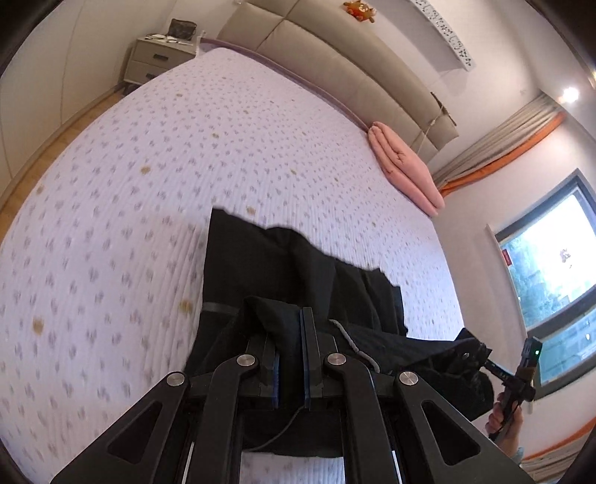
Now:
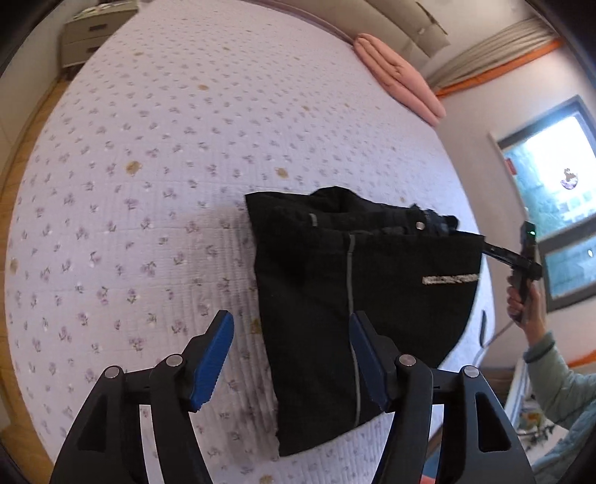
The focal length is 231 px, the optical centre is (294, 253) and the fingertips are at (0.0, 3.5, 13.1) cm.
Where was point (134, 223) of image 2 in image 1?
[130, 203]
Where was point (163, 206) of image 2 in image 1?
[153, 200]
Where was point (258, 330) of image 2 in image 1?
[183, 309]
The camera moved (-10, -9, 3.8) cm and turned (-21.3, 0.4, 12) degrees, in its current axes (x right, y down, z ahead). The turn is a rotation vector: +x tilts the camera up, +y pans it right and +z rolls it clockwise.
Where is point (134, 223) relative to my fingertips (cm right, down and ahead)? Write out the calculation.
Same point in image 1: (130, 203)
Lens distortion: noticeable, but triangulation still works here
With the camera's turn undone = (130, 203) rotated by (21.3, -0.4, -12) degrees = (87, 144)
Shift in y = 144 - 223 = -79 px
Pixels from centre = 144 - 253 = -109 px
Depth = (focal length * move down - pixels from centre * move ahead) / shift = (231 * (-9) - (-109) * 3.8) / (-79) = (-2079 - (-414.2)) / (-79) = -1664.8 / (-79) = 21.1 cm
Right of the camera ~ -17.9 cm
Down from the camera ~ -3.3 cm
Offset = (right, down, depth) - fingertips = (-17.9, -3.3, 21.1) - (0.0, 3.5, 13.1) = (-17.9, -6.8, 8.0) cm
Between the fingers? no
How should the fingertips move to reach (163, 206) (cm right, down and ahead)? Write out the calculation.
Same point in image 1: (153, 200)
Lens distortion: noticeable, but triangulation still works here
With the camera's turn undone = (153, 200) rotated by (21.3, -0.4, -12) degrees = (111, 135)
Shift in y = 135 - 206 = -71 px
Pixels from centre = 135 - 253 = -118 px
Depth = (focal length * move down - pixels from centre * move ahead) / shift = (231 * (-9) - (-118) * 3.8) / (-71) = (-2079 - (-448.4)) / (-71) = -1630.6 / (-71) = 23.0 cm
Right of the camera ~ -15.0 cm
Down from the camera ~ -5.3 cm
Offset = (right, down, depth) - fingertips = (-15.0, -5.3, 23.0) - (0.0, 3.5, 13.1) = (-15.0, -8.8, 9.9) cm
Between the fingers? no
